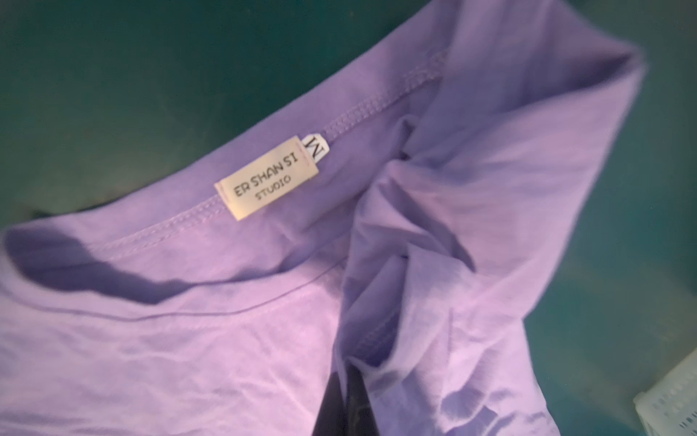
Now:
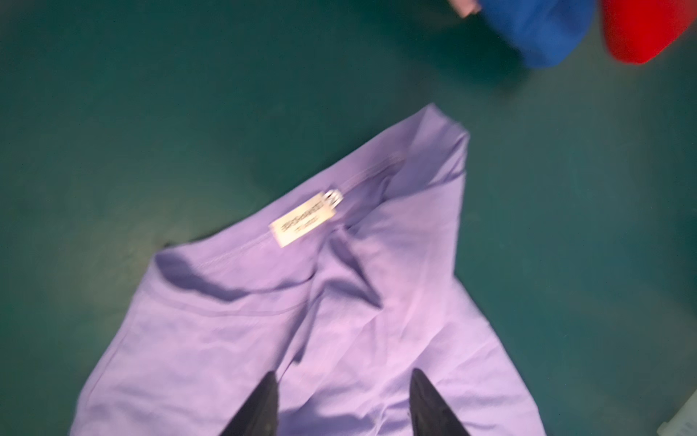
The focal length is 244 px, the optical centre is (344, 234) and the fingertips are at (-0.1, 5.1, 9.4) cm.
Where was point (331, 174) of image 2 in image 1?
[310, 108]
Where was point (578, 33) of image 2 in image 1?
out of view
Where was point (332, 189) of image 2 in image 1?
[312, 133]
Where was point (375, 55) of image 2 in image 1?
out of view
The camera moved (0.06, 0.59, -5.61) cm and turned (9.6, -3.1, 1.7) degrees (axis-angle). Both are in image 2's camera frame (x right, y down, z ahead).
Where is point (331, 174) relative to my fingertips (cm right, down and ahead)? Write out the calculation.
Match in image 1: (310, 108)
Lens distortion: small
Corrected for the turn = (310, 108) rotated by (-9.6, 3.1, -1.7) degrees = (322, 157)
Disparity in y = 157 − 174 = -17 px
Pixels from centre = 157 − 234 = -77 px
Depth = (focal length × move down − pixels from centre × move ahead) / disparity = (244 × 0.59 − (-77) × (-5.61)) / (-17) = (143.96 − 431.97) / (-17) = -288.01 / (-17) = 16.9 cm
Right of the camera ≈ -0.9 cm
Down from the camera ≈ -3.8 cm
From the fingertips = (right, down, depth) − fingertips = (-0.9, -3.8, 16.9) − (-0.1, 5.1, 9.4) = (-0.8, -8.9, 7.5) cm
Would closing now pinch that exact spot? no
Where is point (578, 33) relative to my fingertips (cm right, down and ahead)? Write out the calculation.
Match in image 1: out of view, so can't triangulate
Estimated depth ≈ 14.3 cm
Right of the camera ≈ 13.7 cm
Down from the camera ≈ -11.0 cm
From the fingertips = (right, down, depth) − fingertips = (13.7, -11.0, 14.3) − (-0.1, 5.1, 9.4) = (13.8, -16.1, 4.9) cm
Would closing now pinch that exact spot? no
